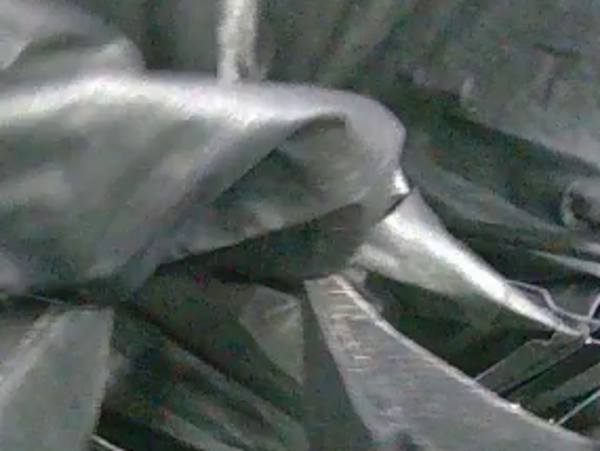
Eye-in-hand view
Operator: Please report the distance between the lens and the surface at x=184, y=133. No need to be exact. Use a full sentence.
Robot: The surface at x=184, y=133 lies at roughly 4 in from the camera.
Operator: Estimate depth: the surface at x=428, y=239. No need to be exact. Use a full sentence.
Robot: The surface at x=428, y=239 appears at a camera distance of 6 in.
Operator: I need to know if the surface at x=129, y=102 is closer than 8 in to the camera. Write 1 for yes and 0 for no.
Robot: 1
